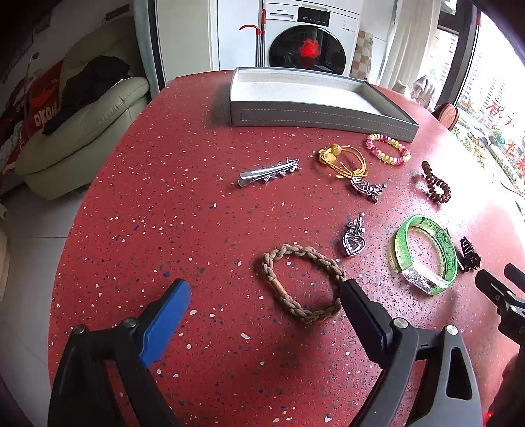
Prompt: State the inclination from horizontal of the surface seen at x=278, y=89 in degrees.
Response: 0

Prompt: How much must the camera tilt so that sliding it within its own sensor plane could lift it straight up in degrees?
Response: 53

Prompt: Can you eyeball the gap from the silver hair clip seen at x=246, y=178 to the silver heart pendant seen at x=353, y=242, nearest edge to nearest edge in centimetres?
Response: 7.1

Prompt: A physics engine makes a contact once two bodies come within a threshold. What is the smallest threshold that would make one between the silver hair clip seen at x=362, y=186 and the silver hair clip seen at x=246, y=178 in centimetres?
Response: 5.0

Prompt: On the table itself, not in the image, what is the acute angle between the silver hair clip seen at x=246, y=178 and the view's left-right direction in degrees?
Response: 30

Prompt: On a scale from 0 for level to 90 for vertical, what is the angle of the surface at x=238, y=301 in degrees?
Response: 0

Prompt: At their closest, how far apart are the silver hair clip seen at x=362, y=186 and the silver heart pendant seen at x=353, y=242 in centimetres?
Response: 3.5

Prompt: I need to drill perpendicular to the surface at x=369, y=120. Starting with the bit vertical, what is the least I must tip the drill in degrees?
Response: 88

